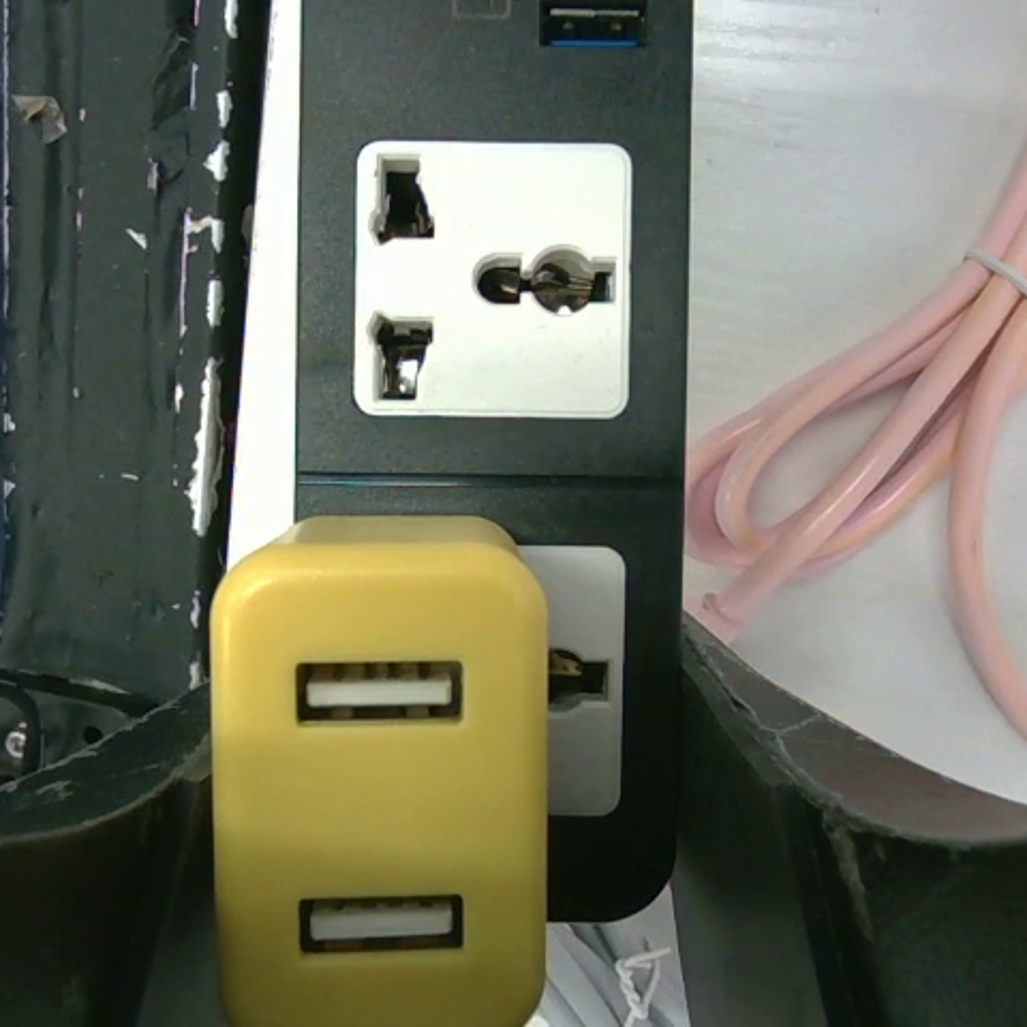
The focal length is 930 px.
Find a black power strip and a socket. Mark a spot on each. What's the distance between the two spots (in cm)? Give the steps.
Black power strip: pixel (557, 80), depth ≈ 11.2 cm
Socket: pixel (493, 219), depth ≈ 11.3 cm
Difference in the image plane ≈ 1.9 cm
Depth difference = 11.3 - 11.2 = 0.1 cm
Straight-line distance = √(difference in the image plane² + depth difference²) = √(1.9² + 0.1²) = 1.9 cm
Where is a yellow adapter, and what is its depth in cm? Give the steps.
Position in the image: (379, 619)
Edge pixels: (215, 772), (546, 772)
Span in pixels = 546 - 215 = 331 px
Actual span ≈ 2.6 cm
Distance from the camera = focal length · actual span / span in pixels = 930 · 2.6 / 331 = 7.3 cm
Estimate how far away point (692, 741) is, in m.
0.11
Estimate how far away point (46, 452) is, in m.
0.25
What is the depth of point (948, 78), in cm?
19.6
